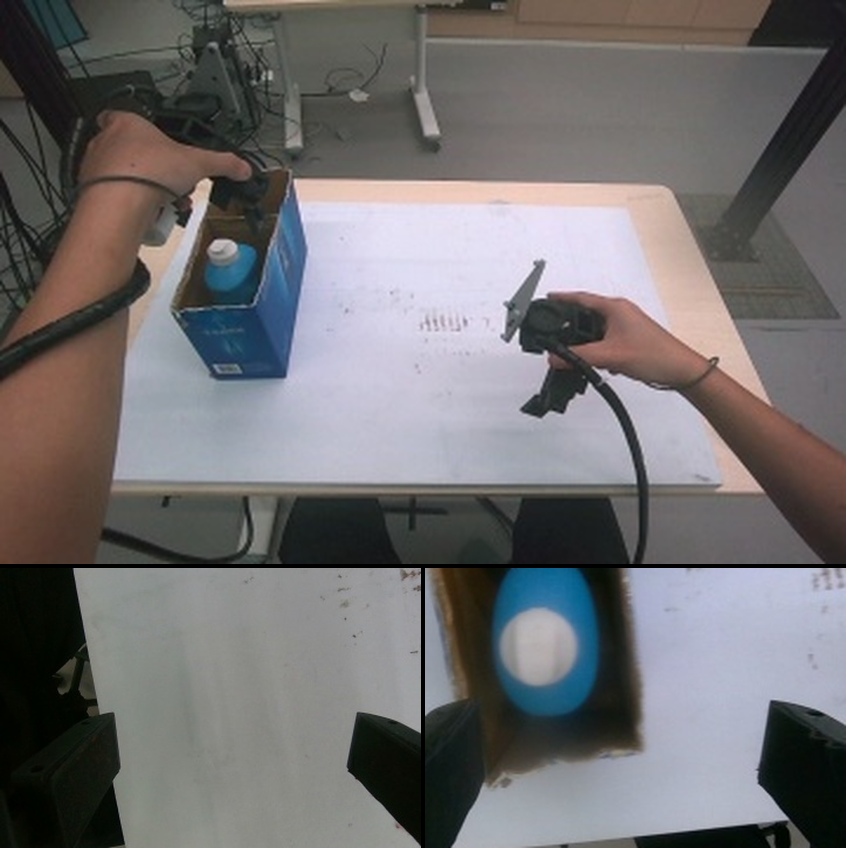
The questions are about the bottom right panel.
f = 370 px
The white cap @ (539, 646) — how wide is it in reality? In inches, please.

I'd say 1.3 inches.

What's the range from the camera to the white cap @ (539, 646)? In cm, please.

Looks like 15.3 centimeters.

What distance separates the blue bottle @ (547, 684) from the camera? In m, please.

Around 0.158 meters.

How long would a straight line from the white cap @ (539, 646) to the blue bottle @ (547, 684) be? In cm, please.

Roughly 1.7 centimeters.

